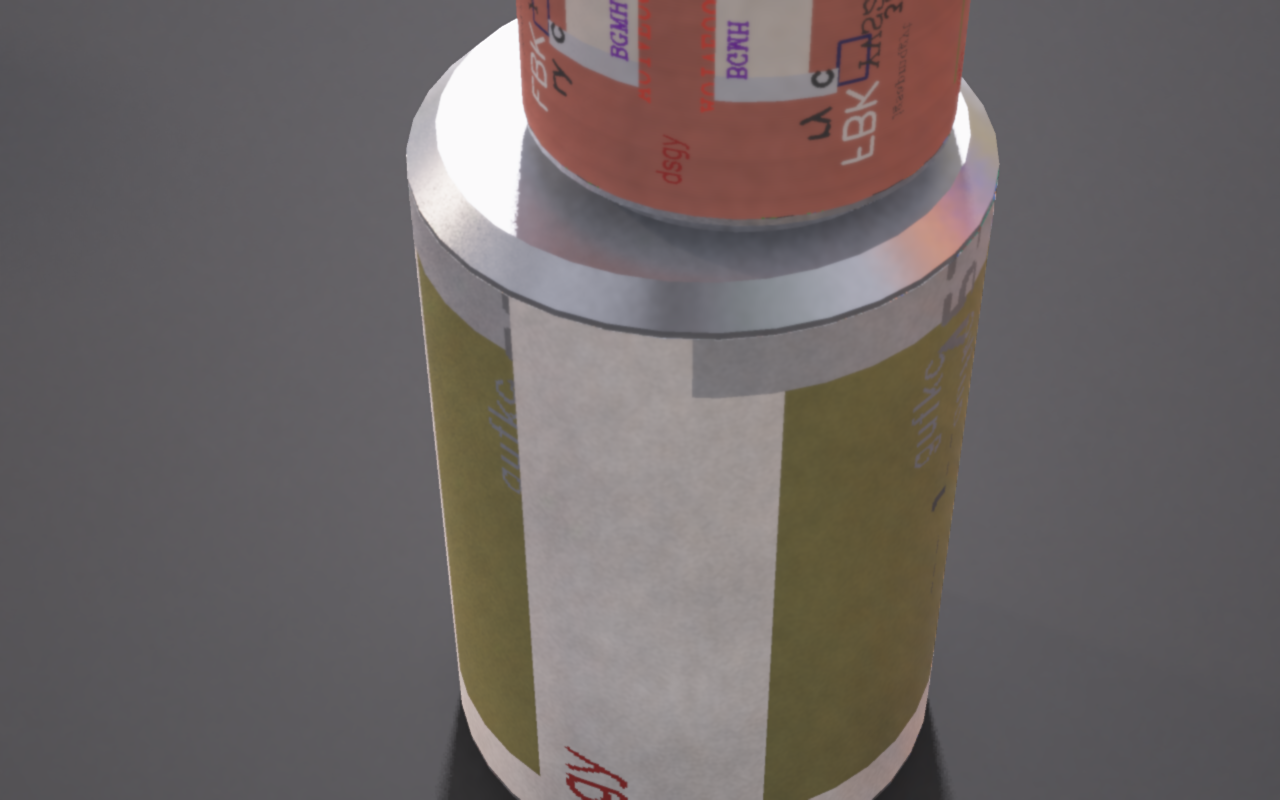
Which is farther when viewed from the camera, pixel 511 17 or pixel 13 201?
pixel 511 17

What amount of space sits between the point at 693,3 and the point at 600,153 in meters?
0.025

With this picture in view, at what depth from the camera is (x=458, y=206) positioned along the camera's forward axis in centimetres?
24.2

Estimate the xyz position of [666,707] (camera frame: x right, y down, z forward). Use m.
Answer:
(0.004, 0.041, 0.274)

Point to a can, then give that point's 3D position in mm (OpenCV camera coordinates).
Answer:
(690, 462), at (6, 7, 243)

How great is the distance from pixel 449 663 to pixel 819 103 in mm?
143

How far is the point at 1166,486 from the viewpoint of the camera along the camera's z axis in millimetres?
361

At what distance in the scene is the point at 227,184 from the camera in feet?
1.407

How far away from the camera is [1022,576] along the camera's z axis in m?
0.345

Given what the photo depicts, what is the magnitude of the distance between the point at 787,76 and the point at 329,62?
263 millimetres

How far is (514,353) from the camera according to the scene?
24.2 centimetres

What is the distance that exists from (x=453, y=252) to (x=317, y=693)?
112 mm

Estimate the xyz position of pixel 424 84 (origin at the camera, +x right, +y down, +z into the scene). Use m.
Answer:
(-0.048, -0.070, 0.456)

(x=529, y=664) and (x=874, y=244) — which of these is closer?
(x=874, y=244)

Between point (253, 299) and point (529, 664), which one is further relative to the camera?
point (253, 299)

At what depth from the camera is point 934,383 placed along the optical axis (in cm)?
25.3

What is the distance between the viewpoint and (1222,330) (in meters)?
0.392

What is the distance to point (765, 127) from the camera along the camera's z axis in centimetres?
22.2
